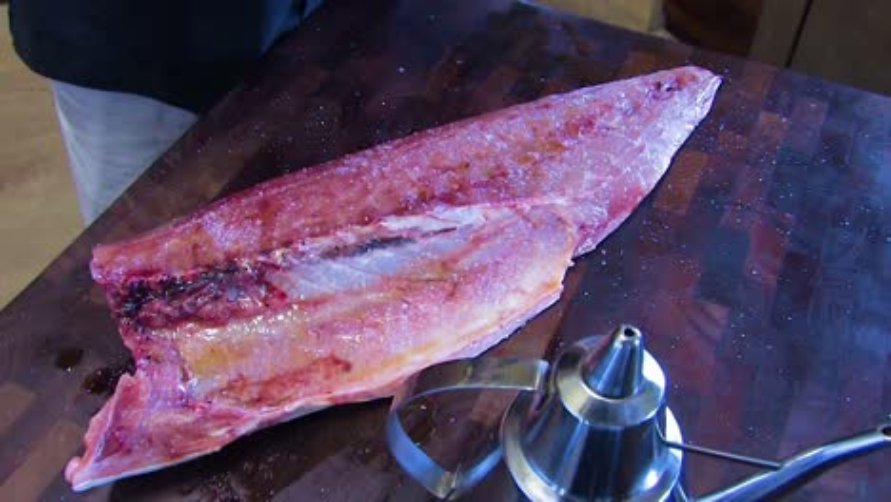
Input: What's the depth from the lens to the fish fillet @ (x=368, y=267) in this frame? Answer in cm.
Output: About 89.5 centimetres.
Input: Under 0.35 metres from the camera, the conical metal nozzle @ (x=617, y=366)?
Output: No.
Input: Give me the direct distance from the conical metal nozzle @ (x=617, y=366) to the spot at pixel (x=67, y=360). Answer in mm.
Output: I'd say 357 millimetres.
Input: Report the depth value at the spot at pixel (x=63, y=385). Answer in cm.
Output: About 84.9 centimetres from the camera.
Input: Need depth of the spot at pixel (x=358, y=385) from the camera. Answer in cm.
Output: Somewhere near 84.7 centimetres.
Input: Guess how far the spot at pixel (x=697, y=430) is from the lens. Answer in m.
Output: 0.859 metres, roughly.
